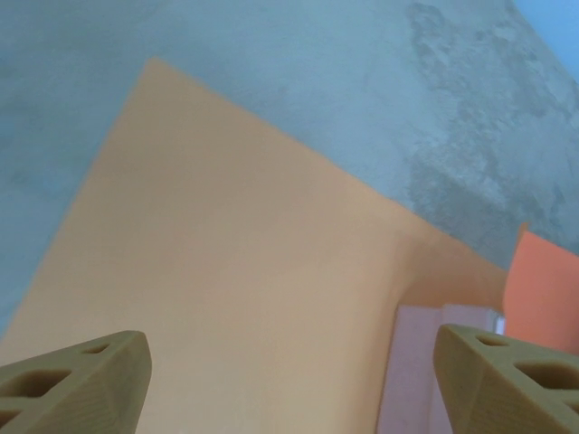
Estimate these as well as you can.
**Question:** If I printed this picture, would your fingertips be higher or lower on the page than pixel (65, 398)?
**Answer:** higher

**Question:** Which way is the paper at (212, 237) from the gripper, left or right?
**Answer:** left

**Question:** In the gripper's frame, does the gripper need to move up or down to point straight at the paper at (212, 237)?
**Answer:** down

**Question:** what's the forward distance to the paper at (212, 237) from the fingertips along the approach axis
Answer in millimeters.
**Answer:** 92 millimeters

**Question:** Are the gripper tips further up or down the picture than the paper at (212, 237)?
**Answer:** down

